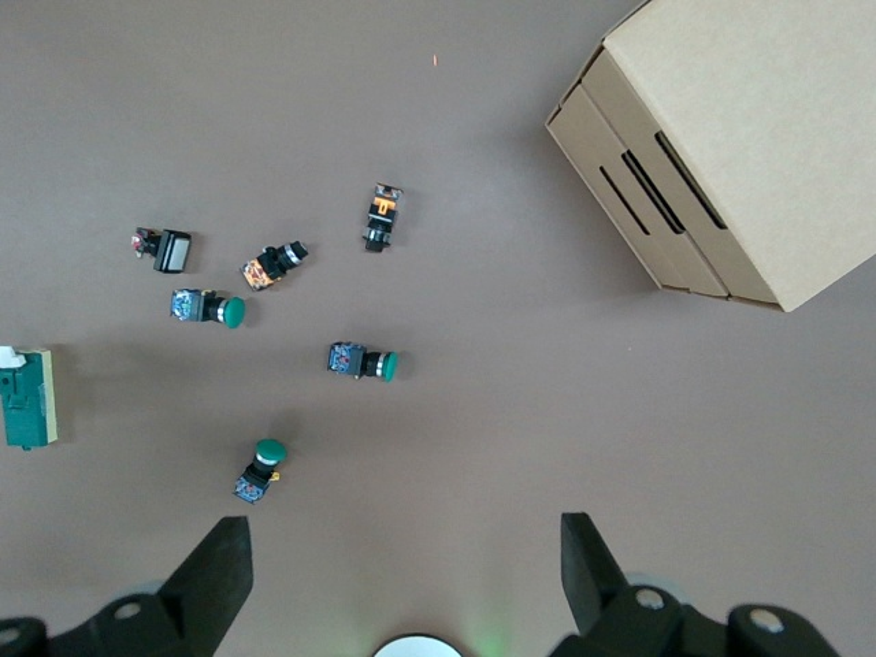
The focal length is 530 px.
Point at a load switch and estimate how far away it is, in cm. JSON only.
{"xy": [28, 397], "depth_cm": 64.6}
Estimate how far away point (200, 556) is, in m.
0.125
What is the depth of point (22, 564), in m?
0.720
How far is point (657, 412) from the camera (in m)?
0.666
